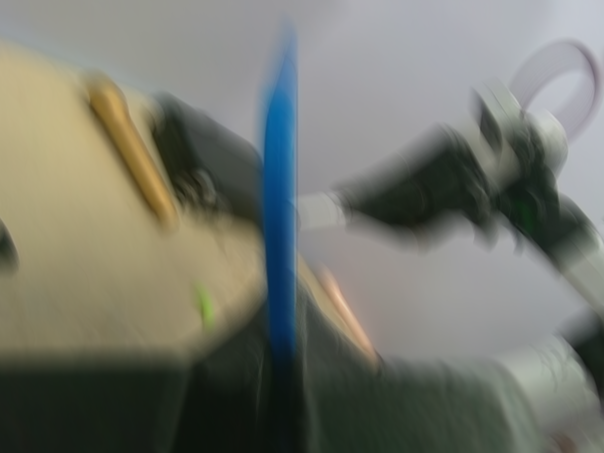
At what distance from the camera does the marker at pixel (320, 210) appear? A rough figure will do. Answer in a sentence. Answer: The range from the camera to the marker at pixel (320, 210) is 362 mm.
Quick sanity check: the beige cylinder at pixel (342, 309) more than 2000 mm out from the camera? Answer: no
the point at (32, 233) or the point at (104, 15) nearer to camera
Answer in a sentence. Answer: In the depth comparison of the point at (32, 233) and the point at (104, 15), the closer one is the point at (32, 233).
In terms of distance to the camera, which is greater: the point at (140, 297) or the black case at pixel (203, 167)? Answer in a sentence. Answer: For the point at (140, 297) versus the black case at pixel (203, 167), the deeper object is the black case at pixel (203, 167).
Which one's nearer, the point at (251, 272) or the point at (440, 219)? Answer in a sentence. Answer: Of the point at (251, 272) and the point at (440, 219), the one in front from the camera's view is the point at (440, 219).
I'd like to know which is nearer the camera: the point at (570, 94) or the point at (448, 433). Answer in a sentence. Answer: Looking at the point at (570, 94) and the point at (448, 433), what sits nearer the lens is the point at (448, 433).
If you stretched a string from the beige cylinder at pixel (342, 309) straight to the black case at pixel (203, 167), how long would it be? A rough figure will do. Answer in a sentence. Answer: The 3D distance between the beige cylinder at pixel (342, 309) and the black case at pixel (203, 167) comes to 475 mm.
